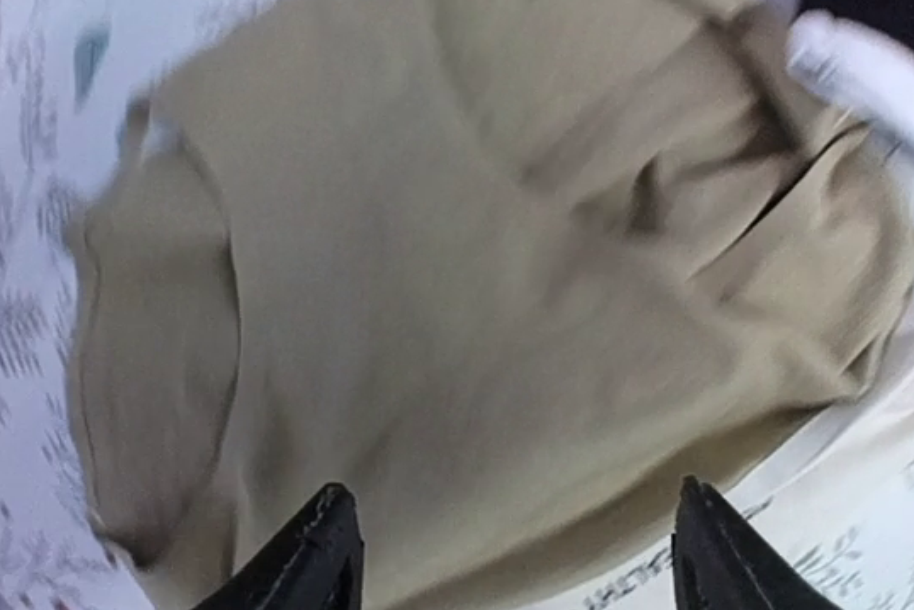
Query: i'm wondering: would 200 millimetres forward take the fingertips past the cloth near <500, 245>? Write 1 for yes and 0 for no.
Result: 1
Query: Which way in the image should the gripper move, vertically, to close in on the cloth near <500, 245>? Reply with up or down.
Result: Up.
